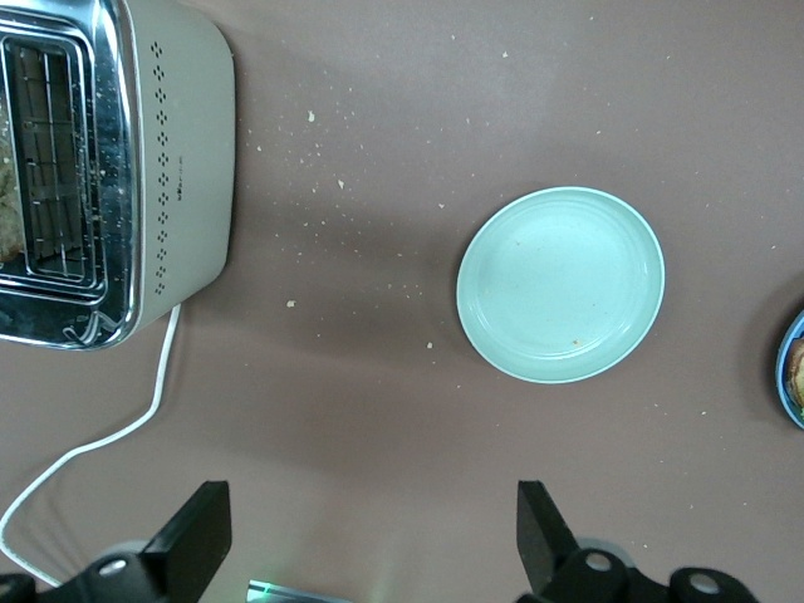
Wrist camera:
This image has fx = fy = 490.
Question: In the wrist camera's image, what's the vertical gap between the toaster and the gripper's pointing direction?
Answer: 17.7 cm up

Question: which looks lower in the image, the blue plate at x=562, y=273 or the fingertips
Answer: The fingertips

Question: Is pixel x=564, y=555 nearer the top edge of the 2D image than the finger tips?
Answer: No

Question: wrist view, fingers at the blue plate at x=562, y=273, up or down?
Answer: Up

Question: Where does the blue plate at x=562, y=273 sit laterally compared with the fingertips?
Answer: 16.4 cm to the right

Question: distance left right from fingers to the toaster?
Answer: 15.4 cm to the left

